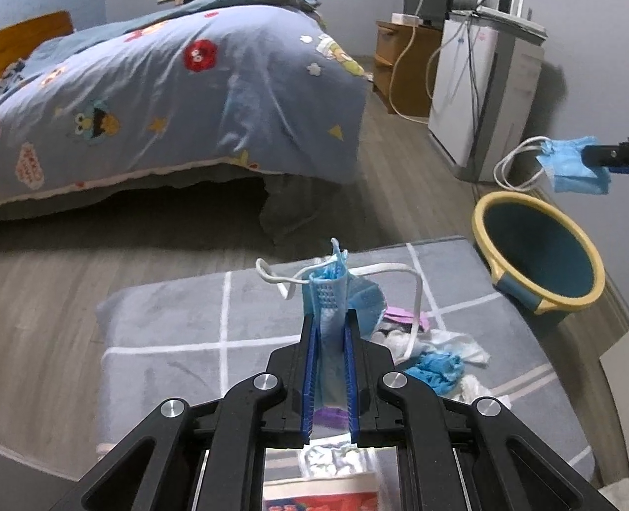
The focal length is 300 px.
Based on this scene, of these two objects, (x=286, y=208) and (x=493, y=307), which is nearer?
(x=493, y=307)

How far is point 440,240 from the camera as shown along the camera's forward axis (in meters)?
0.419

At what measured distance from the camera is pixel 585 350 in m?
0.486

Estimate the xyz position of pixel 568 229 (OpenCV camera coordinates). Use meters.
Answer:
(0.466, -0.044, 0.414)

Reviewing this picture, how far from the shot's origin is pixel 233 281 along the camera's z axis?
1.212ft

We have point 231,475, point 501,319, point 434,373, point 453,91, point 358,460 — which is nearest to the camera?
point 231,475

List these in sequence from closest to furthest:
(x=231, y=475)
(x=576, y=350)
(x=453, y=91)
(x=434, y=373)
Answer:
1. (x=231, y=475)
2. (x=434, y=373)
3. (x=576, y=350)
4. (x=453, y=91)

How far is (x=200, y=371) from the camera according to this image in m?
0.288

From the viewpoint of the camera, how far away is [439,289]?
0.360m

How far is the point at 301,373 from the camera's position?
0.261 ft

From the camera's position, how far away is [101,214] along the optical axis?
2.752 ft

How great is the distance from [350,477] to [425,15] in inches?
64.13

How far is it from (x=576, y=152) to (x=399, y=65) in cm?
136.4

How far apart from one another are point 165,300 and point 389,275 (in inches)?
11.25

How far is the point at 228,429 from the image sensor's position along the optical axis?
0.057 meters

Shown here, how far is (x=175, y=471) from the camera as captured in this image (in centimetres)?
4.7

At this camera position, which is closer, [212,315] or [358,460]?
[358,460]

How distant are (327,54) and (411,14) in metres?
1.440

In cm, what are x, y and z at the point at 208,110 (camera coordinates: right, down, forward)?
(-22.5, -29.7, 55.3)

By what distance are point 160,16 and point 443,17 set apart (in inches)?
45.28

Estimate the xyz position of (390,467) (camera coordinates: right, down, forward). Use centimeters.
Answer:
(6.5, 19.3, 22.0)

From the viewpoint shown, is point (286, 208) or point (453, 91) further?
point (453, 91)

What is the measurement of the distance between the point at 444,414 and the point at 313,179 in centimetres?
70.5
